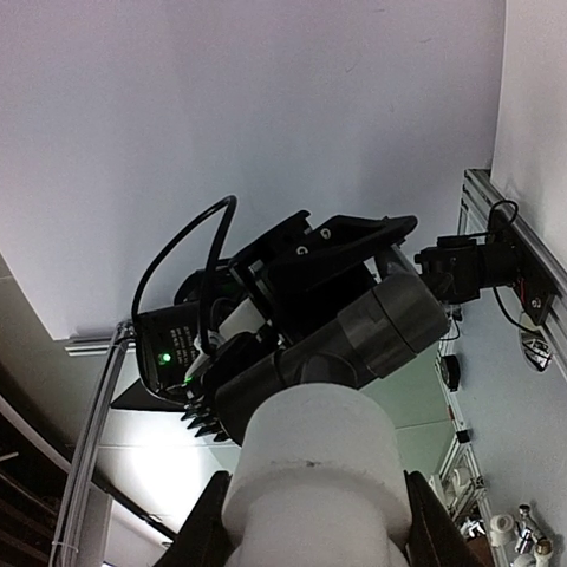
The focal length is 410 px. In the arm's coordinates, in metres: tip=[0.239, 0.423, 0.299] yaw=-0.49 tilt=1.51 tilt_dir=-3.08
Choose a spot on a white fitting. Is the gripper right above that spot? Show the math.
White fitting: at (314, 473)
Spot straight below the gripper: right of the picture
Error right in the picture: about -0.002 m
Error up in the picture: about 0.025 m
Picture right, in the arm's axes = (cos(yaw), sin(yaw)) = (cos(-0.49), sin(-0.49)) = (0.882, -0.471)
Picture up, in the arm's axes = (-sin(yaw), cos(yaw)) = (0.471, 0.882)
Move = error right * picture right + error up * picture up = -0.002 * (0.882, -0.471) + 0.025 * (0.471, 0.882) = (0.010, 0.023) m
Target = tip + move = (0.239, 0.423) + (0.010, 0.023) = (0.249, 0.446) m
Distance to move = sqrt(0.010^2 + 0.023^2) = 0.025 m
Lined up (within 0.02 m)? 0.025 >= 0.02, so no
